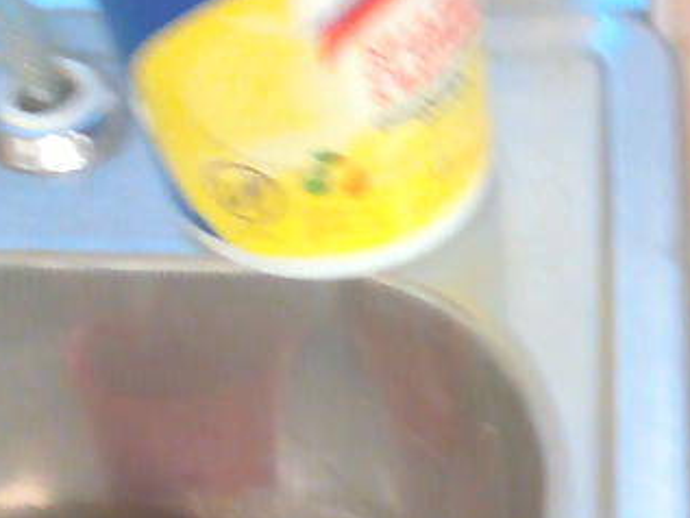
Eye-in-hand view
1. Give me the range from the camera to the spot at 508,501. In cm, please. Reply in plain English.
From the lens, the spot at 508,501 is about 38.1 centimeters away.
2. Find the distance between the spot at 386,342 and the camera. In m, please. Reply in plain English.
Seen from the camera, the spot at 386,342 lies at a depth of 0.393 meters.
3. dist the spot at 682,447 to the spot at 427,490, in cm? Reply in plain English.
distance from the spot at 682,447 to the spot at 427,490 is roughly 11.4 centimeters
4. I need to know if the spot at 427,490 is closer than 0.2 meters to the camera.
nope
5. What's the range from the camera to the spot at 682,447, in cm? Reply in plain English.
The z-distance from the camera to the spot at 682,447 is 33.8 centimeters.
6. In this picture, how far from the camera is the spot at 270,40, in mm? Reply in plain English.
The spot at 270,40 appears at a camera distance of 317 millimeters.
